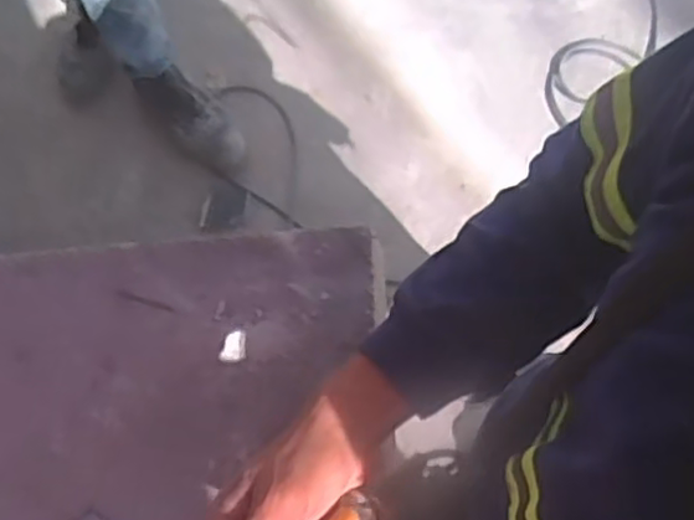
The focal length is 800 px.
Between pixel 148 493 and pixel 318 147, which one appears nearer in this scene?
pixel 148 493

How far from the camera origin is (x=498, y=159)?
1.554 metres

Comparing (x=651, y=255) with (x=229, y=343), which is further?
(x=229, y=343)

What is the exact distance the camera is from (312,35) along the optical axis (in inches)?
66.67

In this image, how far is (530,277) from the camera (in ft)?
1.659

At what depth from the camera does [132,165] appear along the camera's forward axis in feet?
5.181

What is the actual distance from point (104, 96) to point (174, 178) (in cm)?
19.8

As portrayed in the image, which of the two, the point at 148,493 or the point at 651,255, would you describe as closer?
the point at 651,255

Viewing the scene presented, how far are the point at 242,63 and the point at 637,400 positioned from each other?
1.469 m

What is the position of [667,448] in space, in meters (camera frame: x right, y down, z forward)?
(0.115, 0.068, 0.278)

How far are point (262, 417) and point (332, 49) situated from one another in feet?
3.641

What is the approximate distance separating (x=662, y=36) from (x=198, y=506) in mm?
1431

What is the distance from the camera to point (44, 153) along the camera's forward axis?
1.684 m

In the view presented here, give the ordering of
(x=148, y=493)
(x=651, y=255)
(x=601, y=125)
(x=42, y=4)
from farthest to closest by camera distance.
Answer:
(x=42, y=4) > (x=148, y=493) > (x=601, y=125) > (x=651, y=255)

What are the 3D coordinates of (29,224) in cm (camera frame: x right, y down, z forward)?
(-65.2, -7.5, 170.7)

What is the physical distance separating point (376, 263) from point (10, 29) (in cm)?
130.8

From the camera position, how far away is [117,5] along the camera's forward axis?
1.341 metres

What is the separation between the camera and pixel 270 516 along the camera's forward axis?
0.460 m

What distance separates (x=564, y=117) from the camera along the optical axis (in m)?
1.614

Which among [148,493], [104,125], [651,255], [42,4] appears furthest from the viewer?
[42,4]

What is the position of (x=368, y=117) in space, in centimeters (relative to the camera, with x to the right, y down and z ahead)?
(4.5, -29.3, 163.2)

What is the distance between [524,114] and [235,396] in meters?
1.051

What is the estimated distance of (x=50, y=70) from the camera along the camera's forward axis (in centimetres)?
162.1
